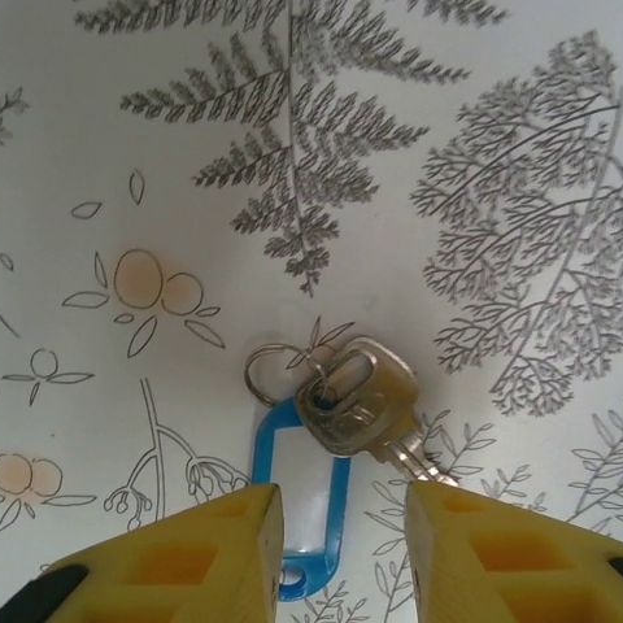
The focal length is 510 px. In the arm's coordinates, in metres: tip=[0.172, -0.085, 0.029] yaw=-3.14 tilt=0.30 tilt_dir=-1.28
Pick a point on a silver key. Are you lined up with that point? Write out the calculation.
Silver key: pixel (362, 405)
Spot straight below the gripper: (350, 460)
Error right in the image ≈ 0.003 m
Error up in the image ≈ 0.012 m
Image right, in the arm's axes = (cos(yaw), sin(yaw)) = (cos(-3.14), sin(-3.14)) = (-1.000, -0.002)
Image up, in the arm's axes = (-sin(yaw), cos(yaw)) = (0.002, -1.000)
Move = error right × image right + error up × image up = 0.003 × (-1.000, -0.002) + 0.012 × (0.002, -1.000) = (-0.003, -0.012) m
Target = tip + move = (0.172, -0.085) + (-0.003, -0.012) = (0.169, -0.097) m
Length of the move = √((-0.003)² + (-0.012)²) = 0.012 m
Lined up (within 0.02 m)? 0.012 < 0.02, so yes
